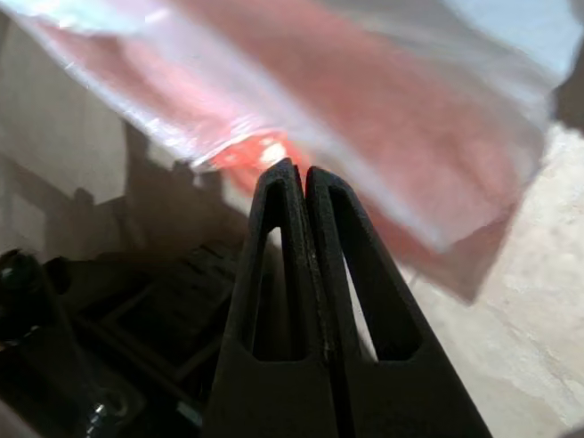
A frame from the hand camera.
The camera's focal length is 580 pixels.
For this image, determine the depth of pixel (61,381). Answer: 348 mm
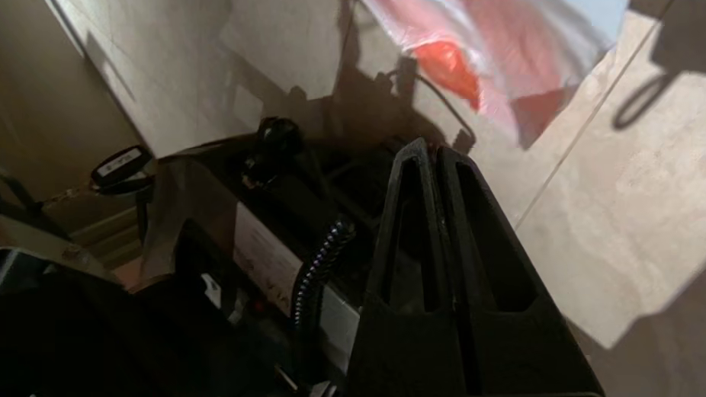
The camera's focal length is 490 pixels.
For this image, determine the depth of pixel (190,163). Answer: 488 mm
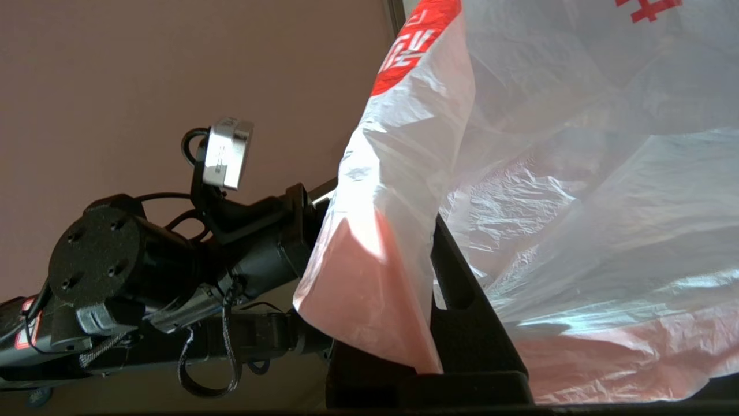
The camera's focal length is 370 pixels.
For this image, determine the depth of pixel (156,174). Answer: 563 mm
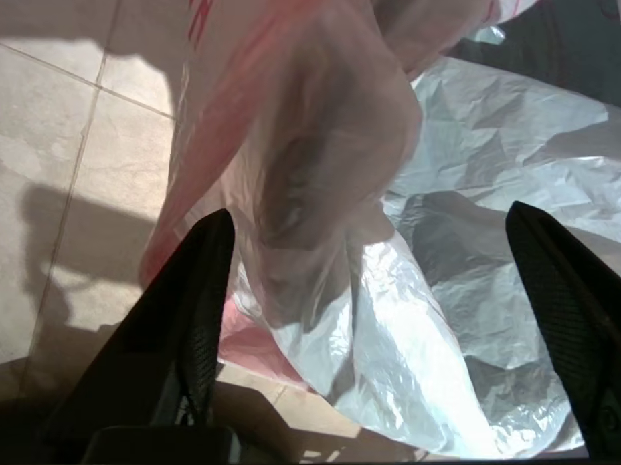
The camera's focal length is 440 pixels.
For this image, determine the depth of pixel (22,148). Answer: 376 mm
